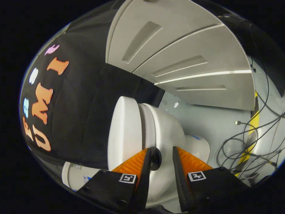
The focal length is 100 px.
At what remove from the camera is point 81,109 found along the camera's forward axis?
787 millimetres

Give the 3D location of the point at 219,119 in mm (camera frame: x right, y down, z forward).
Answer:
(395, 73, 383)

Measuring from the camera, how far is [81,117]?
802 mm

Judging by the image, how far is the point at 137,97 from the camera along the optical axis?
1010 mm

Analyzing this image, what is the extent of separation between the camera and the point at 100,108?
87.4 centimetres

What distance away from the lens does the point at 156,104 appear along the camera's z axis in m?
1.131

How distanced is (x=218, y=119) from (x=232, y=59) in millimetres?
421

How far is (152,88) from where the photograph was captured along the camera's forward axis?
105.4cm

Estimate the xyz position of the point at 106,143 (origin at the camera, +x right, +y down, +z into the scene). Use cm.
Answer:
(-42.2, 45.5, 96.7)

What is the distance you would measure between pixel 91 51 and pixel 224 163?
1.366 meters

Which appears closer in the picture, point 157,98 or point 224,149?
point 224,149

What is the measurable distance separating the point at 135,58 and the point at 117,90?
0.675 meters

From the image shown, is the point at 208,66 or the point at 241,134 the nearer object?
the point at 208,66

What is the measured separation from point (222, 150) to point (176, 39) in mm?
517

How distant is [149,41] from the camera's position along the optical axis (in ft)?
0.536

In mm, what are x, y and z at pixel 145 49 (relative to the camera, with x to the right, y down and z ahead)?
(0, -161, 202)

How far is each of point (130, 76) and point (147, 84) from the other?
203 mm

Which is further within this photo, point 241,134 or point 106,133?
point 106,133

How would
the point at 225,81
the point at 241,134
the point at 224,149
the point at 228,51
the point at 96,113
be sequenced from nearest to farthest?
1. the point at 228,51
2. the point at 225,81
3. the point at 241,134
4. the point at 224,149
5. the point at 96,113

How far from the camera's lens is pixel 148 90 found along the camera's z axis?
104.1 centimetres

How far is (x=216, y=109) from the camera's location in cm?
41.7

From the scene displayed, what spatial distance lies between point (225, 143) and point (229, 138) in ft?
0.117

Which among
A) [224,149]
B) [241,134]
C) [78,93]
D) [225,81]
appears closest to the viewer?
[225,81]
